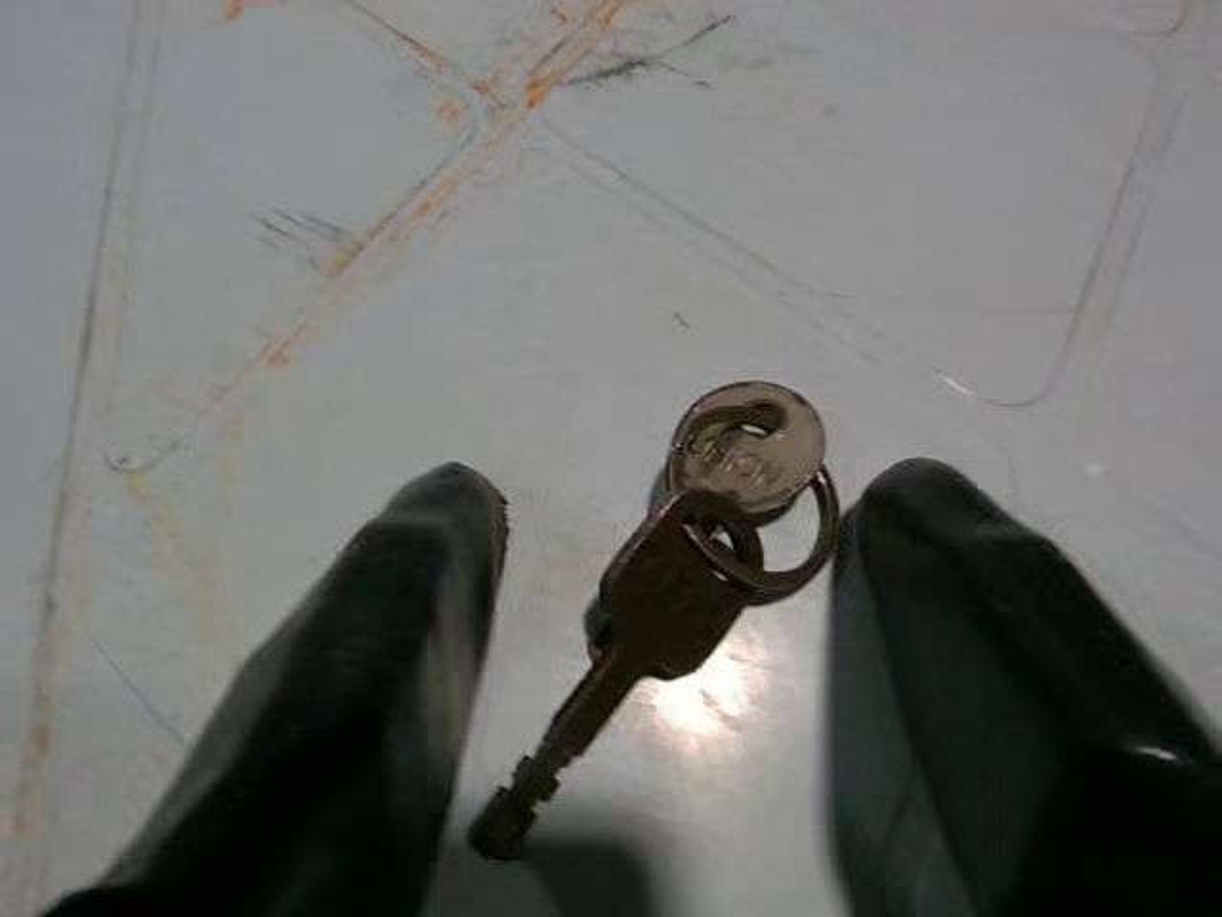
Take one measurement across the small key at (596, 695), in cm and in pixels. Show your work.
Real size ≈ 5.1 cm
Edges: (482, 853), (734, 507)
Size in the image = √((734 - 482)² + (853 - 507)²) = 428 px
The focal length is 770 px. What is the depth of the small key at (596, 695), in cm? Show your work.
Distance = focal length · real size / size in the image = 770 · 5.1 / 428 = 9.2 cm
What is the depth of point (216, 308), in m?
0.117
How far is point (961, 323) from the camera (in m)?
0.123
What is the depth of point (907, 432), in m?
0.113
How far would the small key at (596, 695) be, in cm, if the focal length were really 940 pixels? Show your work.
Distance = focal length · real size / size in the image = 940 · 5.1 / 428 = 11.2 cm
